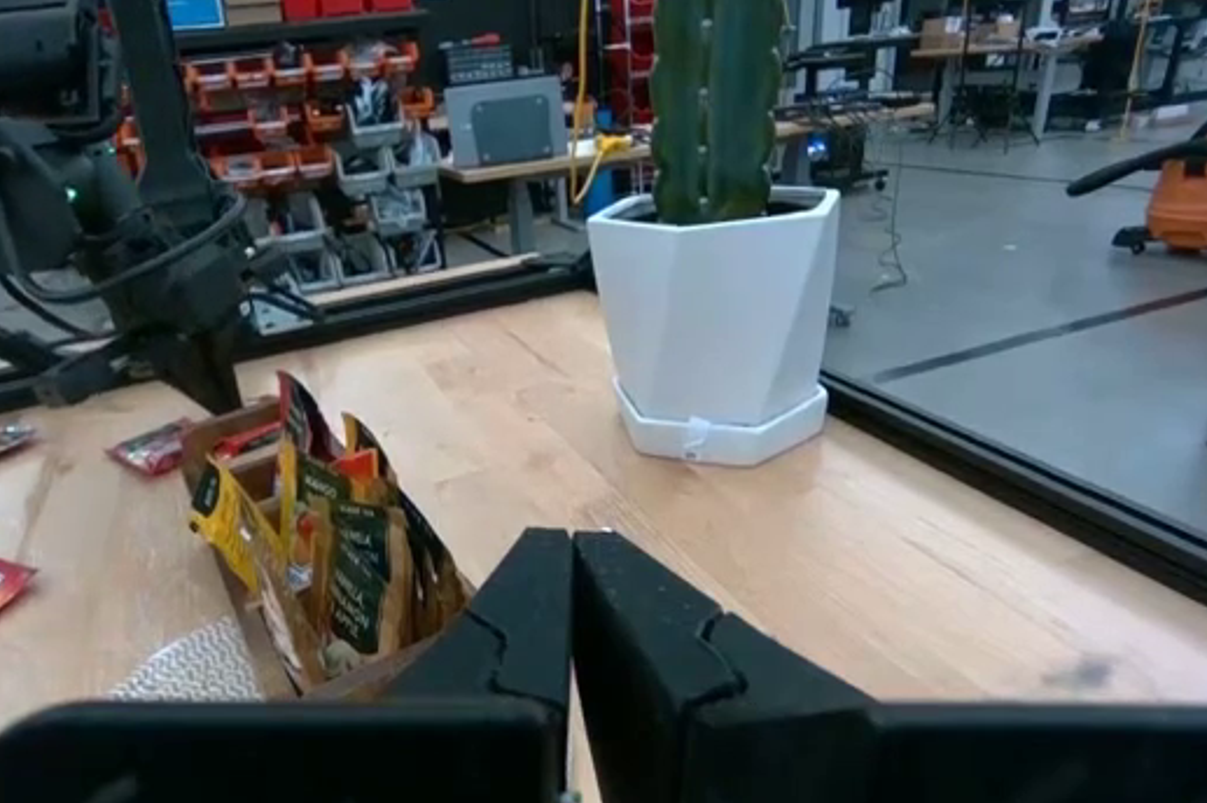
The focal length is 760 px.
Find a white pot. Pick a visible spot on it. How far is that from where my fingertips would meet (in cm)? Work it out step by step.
Where the fingertips would meet: pixel (567, 549), depth ≈ 10.9 cm
White pot: pixel (715, 288), depth ≈ 40.0 cm
Ahead = object depth - fingertip depth = 40.0 - 10.9 = 29.1 cm
Right of the fingertips ≈ 10.6 cm
Down from the fingertips ≈ -8.8 cm
Total distance = sqrt(ahead^2 + right^2 + down^2) = sqrt(29.1^2 + 10.6^2 + (-8.8)^2) = 32.2 cm
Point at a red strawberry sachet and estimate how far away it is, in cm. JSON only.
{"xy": [10, 437], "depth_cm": 58.8}
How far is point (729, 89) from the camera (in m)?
0.389
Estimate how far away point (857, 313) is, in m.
3.071
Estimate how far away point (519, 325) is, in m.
0.718
